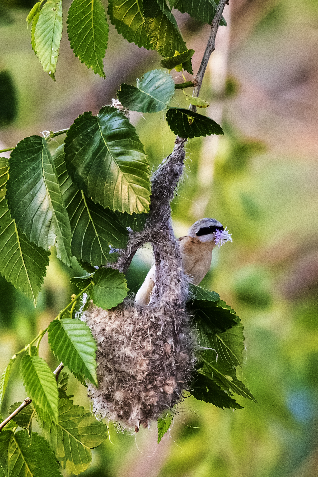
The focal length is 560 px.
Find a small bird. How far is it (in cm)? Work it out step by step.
Pixel: (191, 254)
Endpoints: (137, 303), (222, 226)
Apparent size = sqrt((222 - 137)^2 + (303 - 226)^2) = 115 px
Real size: about 9.9 cm
Depth = focal length * real size / apparent size = 560 * 9.9 / 115 = 48.2 cm
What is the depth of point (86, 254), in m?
0.34
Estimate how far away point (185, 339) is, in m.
0.39
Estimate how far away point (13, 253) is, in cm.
35.2
